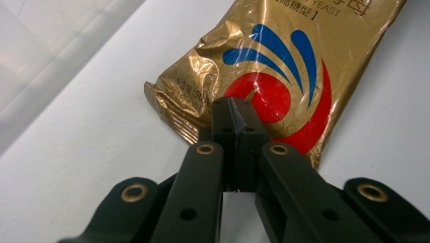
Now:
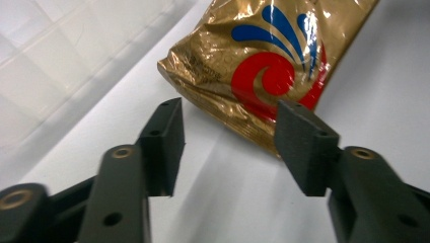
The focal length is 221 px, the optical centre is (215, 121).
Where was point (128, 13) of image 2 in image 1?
out of view
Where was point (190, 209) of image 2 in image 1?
hidden
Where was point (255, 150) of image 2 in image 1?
hidden
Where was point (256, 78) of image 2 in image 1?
moved
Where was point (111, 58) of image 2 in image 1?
[77, 33]
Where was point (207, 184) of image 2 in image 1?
hidden
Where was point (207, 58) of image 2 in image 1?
moved
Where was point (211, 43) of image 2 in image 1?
moved
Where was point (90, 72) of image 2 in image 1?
[51, 52]
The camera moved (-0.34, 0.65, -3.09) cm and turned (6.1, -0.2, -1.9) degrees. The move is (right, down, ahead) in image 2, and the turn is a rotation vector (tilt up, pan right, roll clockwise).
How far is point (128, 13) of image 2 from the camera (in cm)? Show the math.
Same point in image 1: out of view, so can't triangulate
Estimated depth ~ 18.2 cm
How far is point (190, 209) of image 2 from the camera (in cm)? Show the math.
Same point in image 1: hidden, so can't triangulate
Estimated depth ~ 12.2 cm
